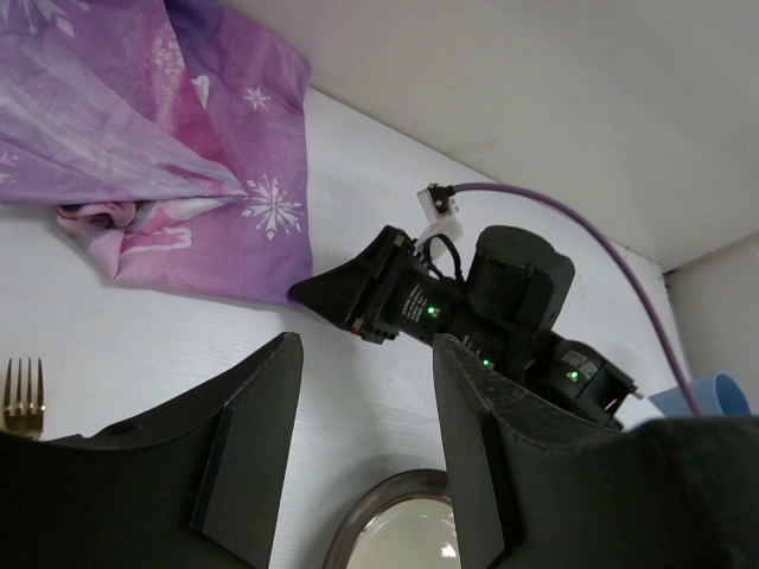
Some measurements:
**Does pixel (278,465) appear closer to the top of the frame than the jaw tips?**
No

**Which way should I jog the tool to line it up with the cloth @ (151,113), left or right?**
Left

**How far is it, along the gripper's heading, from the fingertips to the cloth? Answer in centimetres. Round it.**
Roughly 34 cm

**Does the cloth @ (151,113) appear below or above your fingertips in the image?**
Above

